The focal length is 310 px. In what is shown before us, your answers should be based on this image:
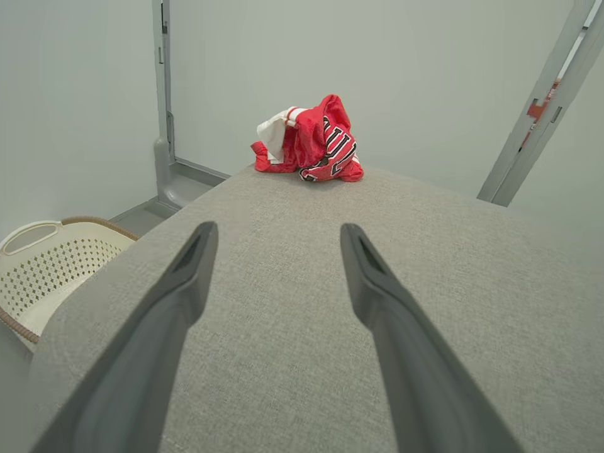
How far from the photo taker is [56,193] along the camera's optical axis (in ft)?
1.817

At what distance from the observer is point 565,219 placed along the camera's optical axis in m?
0.752

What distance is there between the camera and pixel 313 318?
248 millimetres

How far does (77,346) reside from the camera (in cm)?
21.2

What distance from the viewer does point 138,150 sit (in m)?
0.708

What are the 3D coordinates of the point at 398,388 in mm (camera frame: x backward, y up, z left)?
(-67, -33, -20)

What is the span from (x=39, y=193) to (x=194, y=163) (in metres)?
0.571

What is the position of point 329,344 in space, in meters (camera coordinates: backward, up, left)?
(-0.233, -0.087, -0.020)

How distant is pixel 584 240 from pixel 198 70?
3.147 ft

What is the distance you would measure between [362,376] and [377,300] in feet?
0.538

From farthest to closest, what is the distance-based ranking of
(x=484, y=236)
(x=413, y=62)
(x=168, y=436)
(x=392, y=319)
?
(x=413, y=62)
(x=484, y=236)
(x=168, y=436)
(x=392, y=319)

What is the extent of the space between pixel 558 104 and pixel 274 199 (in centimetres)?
66.0

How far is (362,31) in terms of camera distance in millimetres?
709

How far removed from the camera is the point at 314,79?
79.4 cm

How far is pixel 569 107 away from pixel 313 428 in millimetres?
799

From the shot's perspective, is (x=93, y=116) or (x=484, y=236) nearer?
(x=484, y=236)

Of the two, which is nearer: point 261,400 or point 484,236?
point 261,400

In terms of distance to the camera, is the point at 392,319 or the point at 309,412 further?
the point at 309,412

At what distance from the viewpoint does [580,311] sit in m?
0.302

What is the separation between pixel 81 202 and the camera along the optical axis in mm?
616

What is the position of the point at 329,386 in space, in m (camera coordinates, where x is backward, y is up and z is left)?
(-0.211, -0.107, -0.018)

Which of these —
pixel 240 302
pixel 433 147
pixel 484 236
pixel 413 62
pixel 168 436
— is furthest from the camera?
pixel 433 147

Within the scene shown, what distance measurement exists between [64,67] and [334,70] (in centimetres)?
58.5
